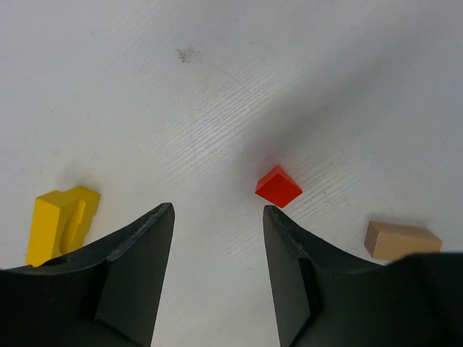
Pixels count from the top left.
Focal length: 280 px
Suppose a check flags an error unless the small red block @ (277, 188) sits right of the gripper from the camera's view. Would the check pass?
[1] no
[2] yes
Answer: 2
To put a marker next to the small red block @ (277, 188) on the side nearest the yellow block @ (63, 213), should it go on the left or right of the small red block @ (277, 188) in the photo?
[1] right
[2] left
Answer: 2
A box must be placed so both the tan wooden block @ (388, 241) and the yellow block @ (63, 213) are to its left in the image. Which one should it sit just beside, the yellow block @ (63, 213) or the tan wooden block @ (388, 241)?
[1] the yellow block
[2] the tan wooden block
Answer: 2
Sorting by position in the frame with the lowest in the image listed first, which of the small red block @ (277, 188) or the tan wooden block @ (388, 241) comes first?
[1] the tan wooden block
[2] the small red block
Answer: 1
